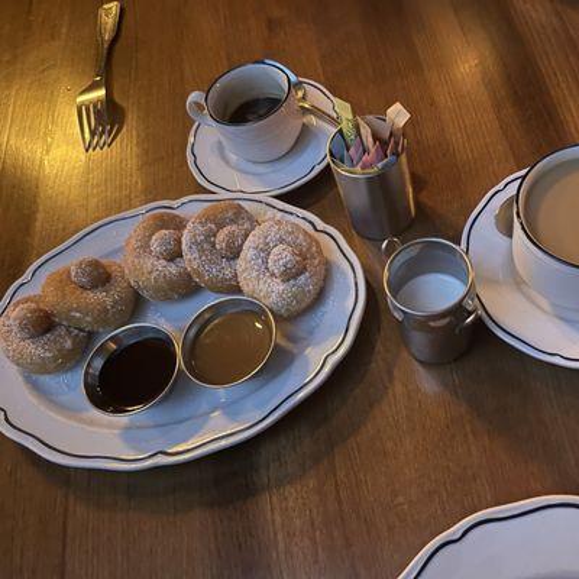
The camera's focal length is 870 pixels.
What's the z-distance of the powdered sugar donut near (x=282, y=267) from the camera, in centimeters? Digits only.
57.2
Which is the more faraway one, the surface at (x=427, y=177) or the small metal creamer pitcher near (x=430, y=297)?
surface at (x=427, y=177)
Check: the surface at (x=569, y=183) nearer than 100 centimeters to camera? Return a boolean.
True
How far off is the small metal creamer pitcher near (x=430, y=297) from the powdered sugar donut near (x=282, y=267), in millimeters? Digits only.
100
